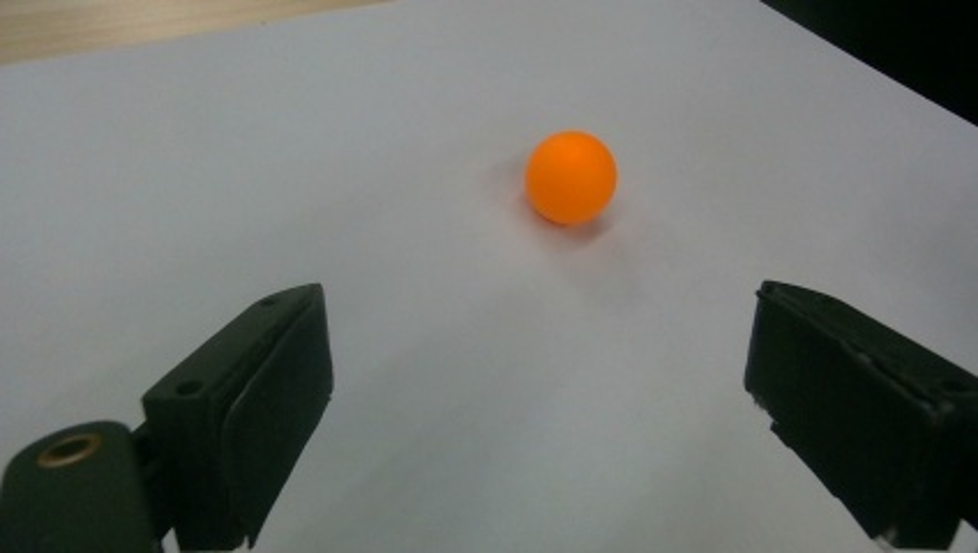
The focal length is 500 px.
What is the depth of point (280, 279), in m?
0.186
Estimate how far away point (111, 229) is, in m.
0.184
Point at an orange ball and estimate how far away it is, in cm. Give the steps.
Location: (573, 173)
Endpoints: (570, 132), (570, 224)
Span in the image = 224 - 132 = 92 px
Real span: about 3.8 cm
Distance = focal length * real span / span in the image = 500 * 3.8 / 92 = 20.7 cm
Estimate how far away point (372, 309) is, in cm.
18.6
